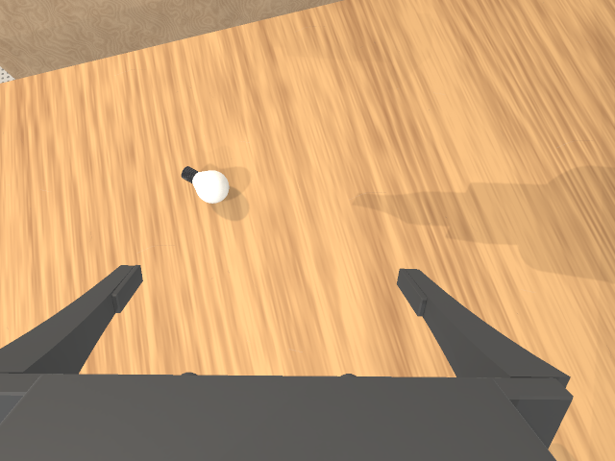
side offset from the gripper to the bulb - left 5.1cm
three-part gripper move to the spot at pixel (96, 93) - left 17.2cm, up 7.2cm, forward 22.8cm
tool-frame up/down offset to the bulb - up 0.6cm
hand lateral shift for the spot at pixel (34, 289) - left 19.8cm
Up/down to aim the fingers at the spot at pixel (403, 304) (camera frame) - down
